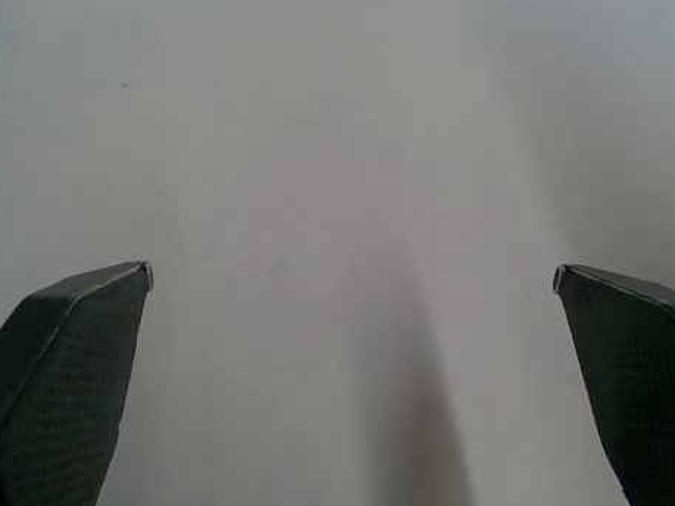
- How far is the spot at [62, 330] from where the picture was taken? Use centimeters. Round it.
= 7
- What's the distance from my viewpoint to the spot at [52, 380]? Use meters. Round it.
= 0.06
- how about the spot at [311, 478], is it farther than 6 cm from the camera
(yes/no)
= Yes.
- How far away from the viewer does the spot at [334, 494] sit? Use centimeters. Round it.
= 13
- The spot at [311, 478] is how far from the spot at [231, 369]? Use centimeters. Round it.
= 3
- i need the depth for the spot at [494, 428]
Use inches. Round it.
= 6
